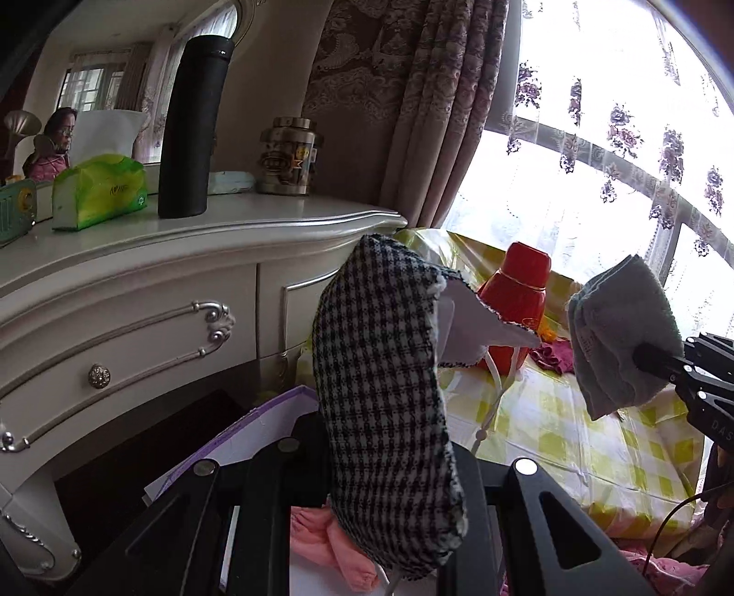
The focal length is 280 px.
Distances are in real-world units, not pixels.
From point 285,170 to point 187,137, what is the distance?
297 millimetres

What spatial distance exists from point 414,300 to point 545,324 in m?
0.711

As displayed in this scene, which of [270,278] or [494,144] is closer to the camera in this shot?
[270,278]

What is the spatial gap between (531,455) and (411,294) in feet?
1.217

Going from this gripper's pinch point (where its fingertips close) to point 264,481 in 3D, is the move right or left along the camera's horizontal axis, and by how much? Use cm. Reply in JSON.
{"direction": "left", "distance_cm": 2.5}

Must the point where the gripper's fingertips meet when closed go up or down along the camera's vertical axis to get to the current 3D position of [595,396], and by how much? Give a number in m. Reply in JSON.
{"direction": "down", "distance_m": 0.024}

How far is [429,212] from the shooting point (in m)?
0.619

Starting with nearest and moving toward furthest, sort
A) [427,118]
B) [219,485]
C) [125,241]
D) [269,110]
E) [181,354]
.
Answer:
1. [219,485]
2. [125,241]
3. [181,354]
4. [427,118]
5. [269,110]

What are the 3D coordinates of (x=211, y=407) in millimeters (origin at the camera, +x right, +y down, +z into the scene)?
(-208, 128, 337)

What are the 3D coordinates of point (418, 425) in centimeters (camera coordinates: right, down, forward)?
(1.3, 2.6, 6.2)

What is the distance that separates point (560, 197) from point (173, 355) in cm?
95.0

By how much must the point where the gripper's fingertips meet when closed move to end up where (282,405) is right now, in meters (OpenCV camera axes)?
(-0.099, 0.078, 0.201)

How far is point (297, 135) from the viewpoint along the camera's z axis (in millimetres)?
472

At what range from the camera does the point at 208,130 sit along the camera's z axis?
23.6 centimetres

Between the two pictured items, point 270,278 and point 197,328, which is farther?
point 270,278

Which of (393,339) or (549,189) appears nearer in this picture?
(393,339)

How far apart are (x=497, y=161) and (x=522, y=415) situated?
0.695 m

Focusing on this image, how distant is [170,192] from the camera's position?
24.3cm

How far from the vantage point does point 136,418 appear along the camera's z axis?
25.0 centimetres

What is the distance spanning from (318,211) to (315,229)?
84mm

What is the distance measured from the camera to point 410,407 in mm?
65

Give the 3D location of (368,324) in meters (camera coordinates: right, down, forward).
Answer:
(0.002, 0.003, 0.076)

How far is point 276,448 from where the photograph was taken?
0.076 metres

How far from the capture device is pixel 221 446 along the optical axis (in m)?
0.254

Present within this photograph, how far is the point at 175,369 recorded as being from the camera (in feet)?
0.942

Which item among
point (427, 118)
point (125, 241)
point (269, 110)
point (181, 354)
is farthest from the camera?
point (269, 110)

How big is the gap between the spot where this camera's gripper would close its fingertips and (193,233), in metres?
0.219
